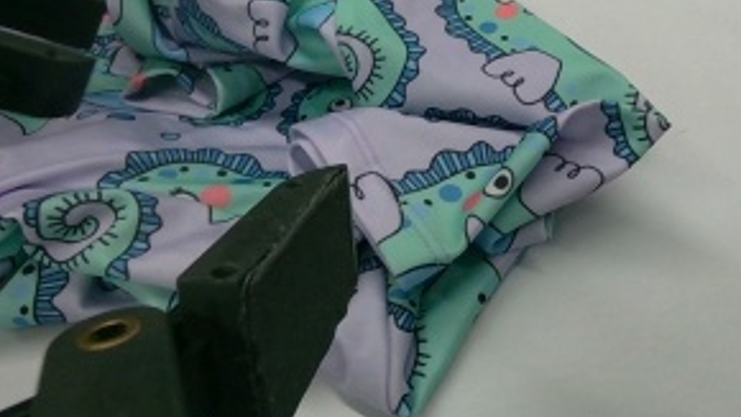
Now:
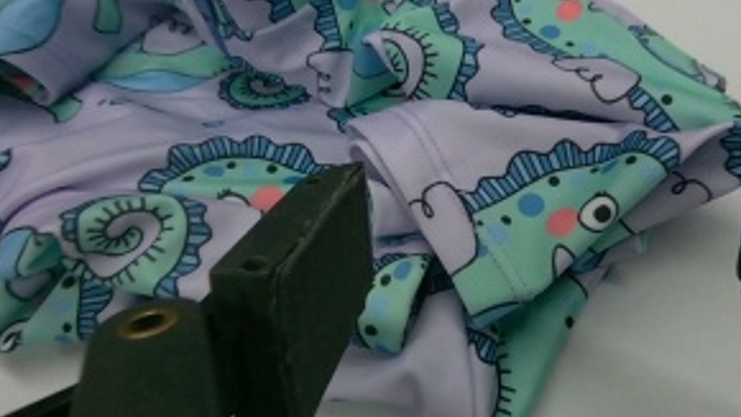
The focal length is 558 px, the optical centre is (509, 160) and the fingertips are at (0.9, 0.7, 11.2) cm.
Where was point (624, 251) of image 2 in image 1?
[532, 235]
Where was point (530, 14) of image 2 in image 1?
[472, 12]
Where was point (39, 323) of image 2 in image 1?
out of view
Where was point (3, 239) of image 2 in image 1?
out of view
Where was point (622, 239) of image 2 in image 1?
[527, 220]
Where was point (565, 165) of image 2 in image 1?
[481, 162]
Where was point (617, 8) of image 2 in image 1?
[548, 21]
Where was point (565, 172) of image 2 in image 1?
[480, 168]
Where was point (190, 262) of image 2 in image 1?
[141, 247]
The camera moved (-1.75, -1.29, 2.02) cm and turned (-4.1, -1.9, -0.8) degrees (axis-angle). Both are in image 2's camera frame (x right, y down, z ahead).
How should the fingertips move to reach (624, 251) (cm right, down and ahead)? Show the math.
In image 1: (532, 235)
Lens distortion: small
Corrected for the turn = (532, 235) rotated by (4.1, 1.9, 0.8) degrees = (550, 195)
Shift in x = 550 - 624 = -74 px
Pixels from centre = 550 - 509 = 41 px
Depth = (focal length * move right - pixels from centre * move ahead) / shift = (558 * (-1.75) - 41 * 2.02) / (-74) = (-976.5 - 82.82) / (-74) = -1059.32 / (-74) = 14.3 cm
Right of the camera = (x - centre x) * depth / focal length = (624 - 509) * 14.3 / 558 = 2.9 cm
Down from the camera = (y - centre y) * depth / focal length = (251 - 160) * 14.3 / 558 = 2.3 cm
From the fingertips = (right, down, depth) - fingertips = (2.9, 2.3, 14.3) - (0.9, 0.7, 11.2) = (2.0, 1.6, 3.1) cm
Between the fingers? no
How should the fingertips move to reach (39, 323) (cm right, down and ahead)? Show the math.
In image 1: out of view, so can't triangulate
Depth by eye ~ 13.2 cm
Right of the camera ~ -11.3 cm
Down from the camera ~ 3.9 cm
From the fingertips = (right, down, depth) - fingertips = (-11.3, 3.9, 13.2) - (0.9, 0.7, 11.2) = (-12.2, 3.2, 2.0) cm
Between the fingers? no
